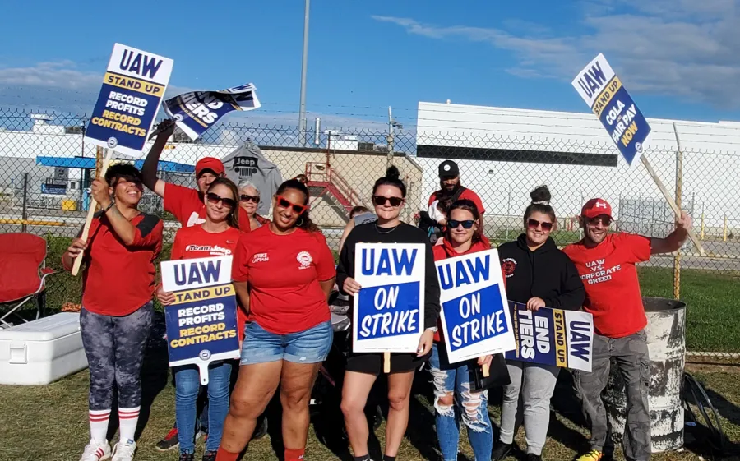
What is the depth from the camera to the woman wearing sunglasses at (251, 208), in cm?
504.3
